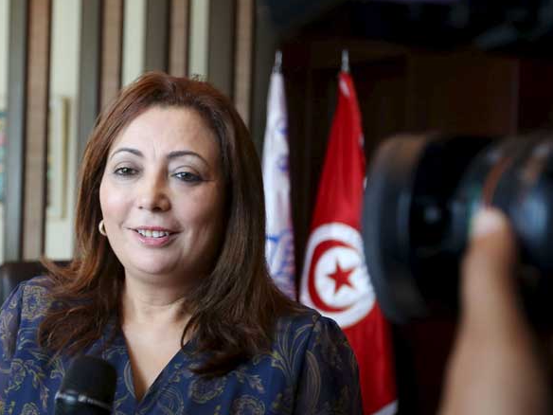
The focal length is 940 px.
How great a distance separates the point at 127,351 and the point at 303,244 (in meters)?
2.03

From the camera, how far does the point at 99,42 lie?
3729 millimetres

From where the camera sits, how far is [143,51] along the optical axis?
12.4 ft

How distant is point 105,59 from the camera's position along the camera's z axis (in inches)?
153

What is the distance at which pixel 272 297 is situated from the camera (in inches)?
80.7

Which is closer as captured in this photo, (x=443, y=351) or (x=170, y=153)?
(x=170, y=153)

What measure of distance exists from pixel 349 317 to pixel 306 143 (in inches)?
33.7

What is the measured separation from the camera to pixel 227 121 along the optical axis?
1.99 metres

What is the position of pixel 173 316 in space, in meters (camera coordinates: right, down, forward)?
(-0.22, 0.23, 1.99)

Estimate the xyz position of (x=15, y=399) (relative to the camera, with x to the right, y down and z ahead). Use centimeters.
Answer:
(-54, 39, 192)

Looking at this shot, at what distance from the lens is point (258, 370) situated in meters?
1.90

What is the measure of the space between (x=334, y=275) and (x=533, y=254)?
280 cm

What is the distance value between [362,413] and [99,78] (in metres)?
2.19

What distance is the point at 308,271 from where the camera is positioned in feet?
11.3

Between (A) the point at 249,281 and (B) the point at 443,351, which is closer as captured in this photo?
(A) the point at 249,281

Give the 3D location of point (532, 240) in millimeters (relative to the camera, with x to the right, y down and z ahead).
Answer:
(165, 21, 605)

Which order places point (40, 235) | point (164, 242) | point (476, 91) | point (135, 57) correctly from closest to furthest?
1. point (164, 242)
2. point (476, 91)
3. point (40, 235)
4. point (135, 57)

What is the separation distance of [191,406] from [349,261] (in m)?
1.60

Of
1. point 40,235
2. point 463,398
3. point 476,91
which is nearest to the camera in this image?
point 463,398

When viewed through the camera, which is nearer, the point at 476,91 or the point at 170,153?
the point at 170,153

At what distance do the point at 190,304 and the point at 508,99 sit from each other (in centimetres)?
133

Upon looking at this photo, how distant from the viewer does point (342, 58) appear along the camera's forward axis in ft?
12.1

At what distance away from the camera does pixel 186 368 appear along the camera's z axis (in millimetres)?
1890
